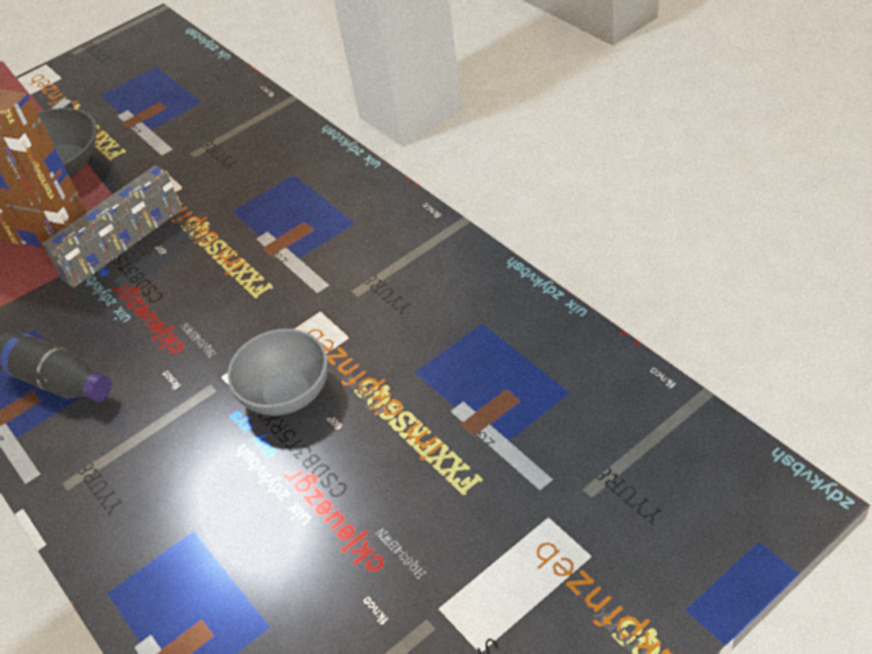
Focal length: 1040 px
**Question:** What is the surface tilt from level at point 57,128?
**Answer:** 53°

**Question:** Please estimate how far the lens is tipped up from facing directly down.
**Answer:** 42°

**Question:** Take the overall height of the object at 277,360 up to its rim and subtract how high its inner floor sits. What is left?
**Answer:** 40 millimetres

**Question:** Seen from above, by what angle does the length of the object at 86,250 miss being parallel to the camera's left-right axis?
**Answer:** 48°

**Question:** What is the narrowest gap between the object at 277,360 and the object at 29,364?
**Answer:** 143 millimetres

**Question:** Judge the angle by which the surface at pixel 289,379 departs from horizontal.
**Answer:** 1°

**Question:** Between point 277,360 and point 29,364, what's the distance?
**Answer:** 277 millimetres

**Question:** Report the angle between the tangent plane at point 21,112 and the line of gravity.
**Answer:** 1°

